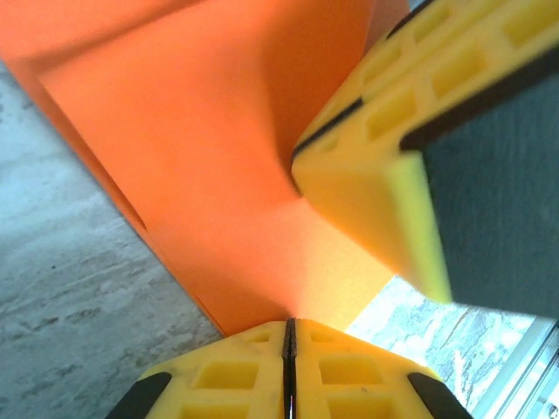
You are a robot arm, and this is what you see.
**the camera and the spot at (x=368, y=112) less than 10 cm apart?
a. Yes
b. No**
a. Yes

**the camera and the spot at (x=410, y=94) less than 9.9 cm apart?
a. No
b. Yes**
b. Yes

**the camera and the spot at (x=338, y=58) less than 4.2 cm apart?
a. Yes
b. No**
b. No

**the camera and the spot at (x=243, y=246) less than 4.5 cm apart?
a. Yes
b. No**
b. No

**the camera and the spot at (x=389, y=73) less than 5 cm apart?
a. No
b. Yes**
a. No

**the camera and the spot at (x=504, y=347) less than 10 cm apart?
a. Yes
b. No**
b. No

